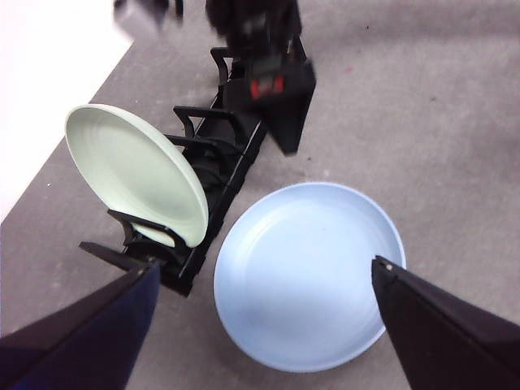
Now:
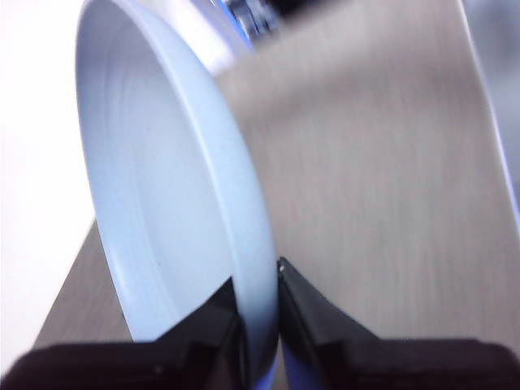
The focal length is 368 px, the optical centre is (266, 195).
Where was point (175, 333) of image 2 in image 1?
on the gripper
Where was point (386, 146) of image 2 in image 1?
[459, 35]
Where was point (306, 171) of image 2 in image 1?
[370, 42]
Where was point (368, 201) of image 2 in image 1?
[426, 79]
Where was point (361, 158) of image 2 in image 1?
[432, 40]
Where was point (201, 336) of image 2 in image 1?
on the gripper
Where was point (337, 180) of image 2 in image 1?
[400, 56]
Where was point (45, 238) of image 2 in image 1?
[84, 45]
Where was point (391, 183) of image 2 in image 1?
[454, 68]
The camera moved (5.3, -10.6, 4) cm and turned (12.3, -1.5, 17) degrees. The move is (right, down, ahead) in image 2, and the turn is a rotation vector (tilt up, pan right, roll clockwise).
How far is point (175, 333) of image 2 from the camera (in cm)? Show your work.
In image 1: it moves with the camera, so can't triangulate
Estimated depth ≈ 8.2 cm
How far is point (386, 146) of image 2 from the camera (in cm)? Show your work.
In image 1: (459, 35)
Lens distortion: small
Without the rotation = (459, 35) rotated by (-12.3, 1.5, -17) degrees = (415, 74)
Disparity in y = 74 - 146 = -72 px
Pixels from centre = 74 - 195 = -121 px
Depth = (focal length × move down - pixels from centre × move ahead) / disparity = (368 × (-10.6) - (-121) × 4) / (-72) = (-3900.8 - (-484)) / (-72) = -3416.8 / (-72) = 47.5 cm
